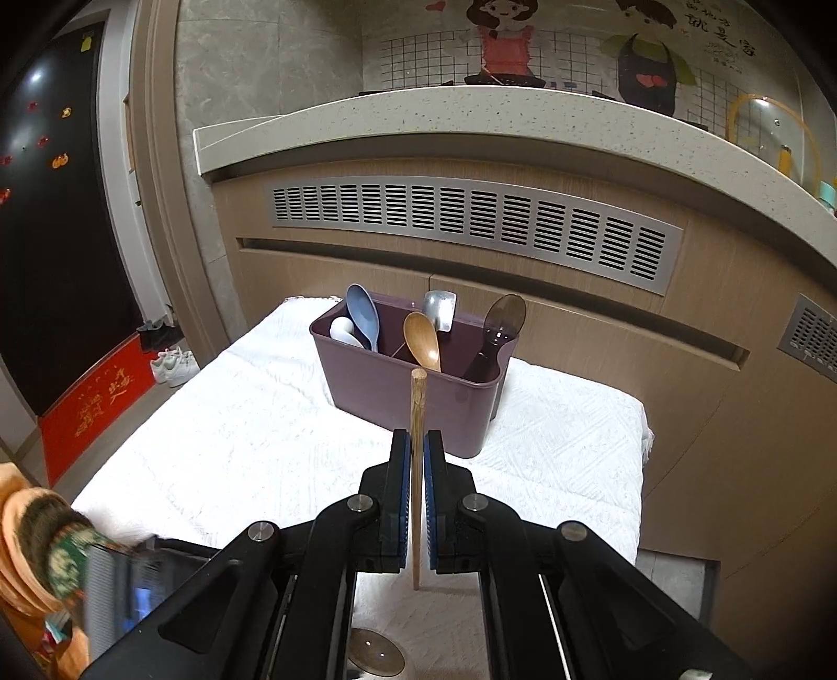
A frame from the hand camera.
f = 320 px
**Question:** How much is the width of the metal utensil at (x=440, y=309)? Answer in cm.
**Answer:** 3.3 centimetres or so.

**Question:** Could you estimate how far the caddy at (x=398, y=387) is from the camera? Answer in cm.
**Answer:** Roughly 27.7 centimetres from the viewpoint.

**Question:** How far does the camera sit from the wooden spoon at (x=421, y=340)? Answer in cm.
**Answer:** I'd estimate 29.1 centimetres.

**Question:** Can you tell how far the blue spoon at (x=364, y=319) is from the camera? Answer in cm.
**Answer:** Approximately 34.4 centimetres.

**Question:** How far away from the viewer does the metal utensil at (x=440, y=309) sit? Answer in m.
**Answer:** About 0.306 metres from the camera.

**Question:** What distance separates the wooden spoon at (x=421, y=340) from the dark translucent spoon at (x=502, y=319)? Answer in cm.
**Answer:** Best guess: 7.5 centimetres.

